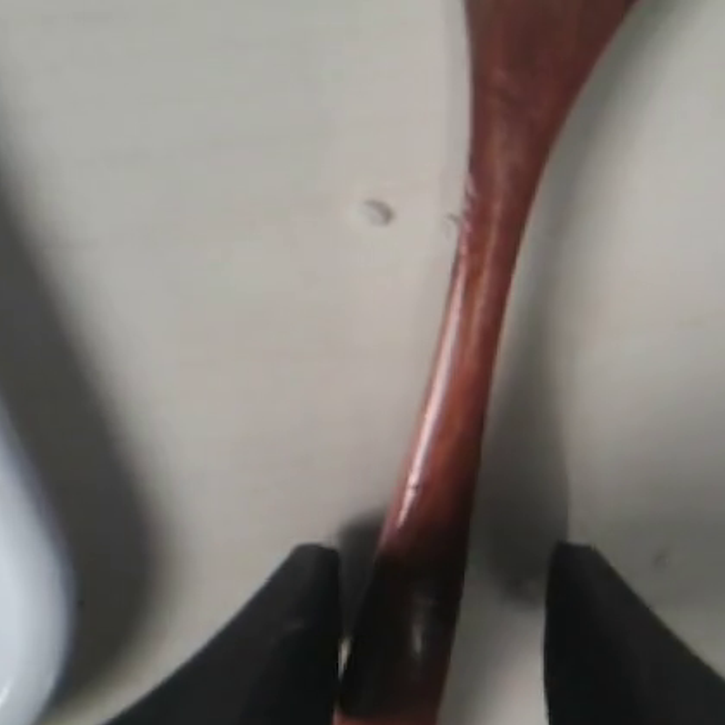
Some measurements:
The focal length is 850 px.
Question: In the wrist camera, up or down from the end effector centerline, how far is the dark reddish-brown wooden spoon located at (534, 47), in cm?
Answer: up by 7.3

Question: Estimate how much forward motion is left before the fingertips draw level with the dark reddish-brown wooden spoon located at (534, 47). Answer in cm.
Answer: 0.5

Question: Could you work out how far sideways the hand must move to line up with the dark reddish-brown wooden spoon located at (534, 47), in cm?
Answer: right by 1.0

